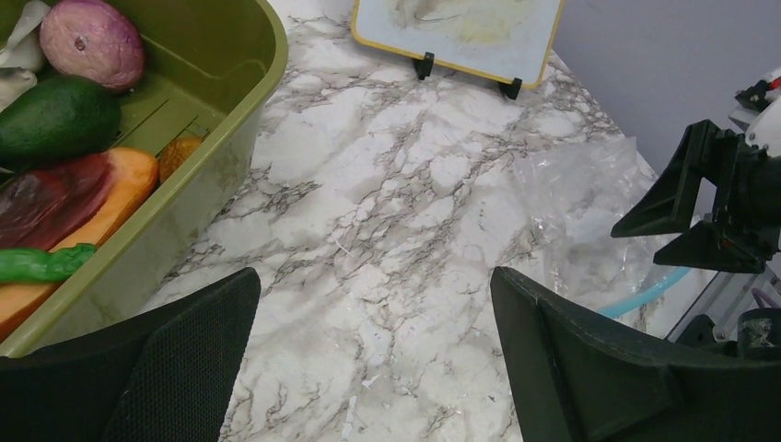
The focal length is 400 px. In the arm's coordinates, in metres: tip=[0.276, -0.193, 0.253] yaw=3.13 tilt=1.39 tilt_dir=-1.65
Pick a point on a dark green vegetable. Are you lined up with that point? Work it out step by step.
Dark green vegetable: at (28, 264)
Going straight down, the gripper lands at: (291, 373)
Error right in the image ≈ -0.180 m
Error up in the image ≈ 0.045 m
Image right, in the arm's axes = (cos(yaw), sin(yaw)) = (cos(3.13), sin(3.13)) = (-1.000, 0.012)
Image up, in the arm's axes = (-sin(yaw), cos(yaw)) = (-0.012, -1.000)
Move = error right × image right + error up × image up = -0.180 × (-1.000, 0.012) + 0.045 × (-0.012, -1.000) = (0.179, -0.047) m
Goal = tip + move = (0.276, -0.193) + (0.179, -0.047) = (0.455, -0.240) m
Length of the move = √(0.179² + (-0.047)²) = 0.185 m
Lined up (within 0.02 m)? 0.185 ≥ 0.02, so no
